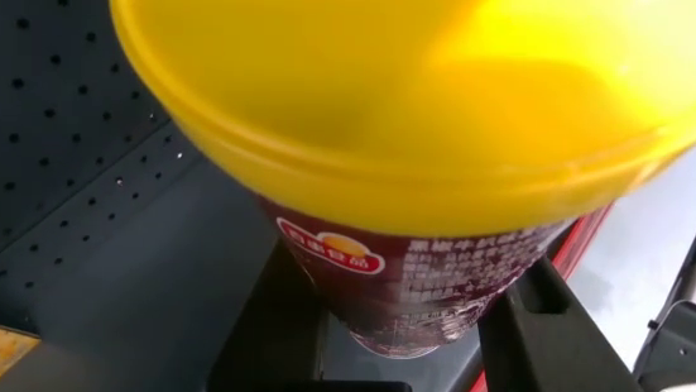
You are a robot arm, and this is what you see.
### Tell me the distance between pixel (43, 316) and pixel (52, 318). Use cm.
0.7 centimetres

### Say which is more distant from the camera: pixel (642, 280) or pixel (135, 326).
pixel (642, 280)

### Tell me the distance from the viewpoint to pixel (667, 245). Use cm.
44.8 centimetres

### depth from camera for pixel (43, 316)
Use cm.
31.3 centimetres

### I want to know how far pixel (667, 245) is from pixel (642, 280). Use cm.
5.9 centimetres

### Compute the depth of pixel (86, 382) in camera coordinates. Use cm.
28.6 centimetres

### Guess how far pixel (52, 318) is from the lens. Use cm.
31.2 centimetres

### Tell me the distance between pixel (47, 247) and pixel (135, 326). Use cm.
8.9 centimetres

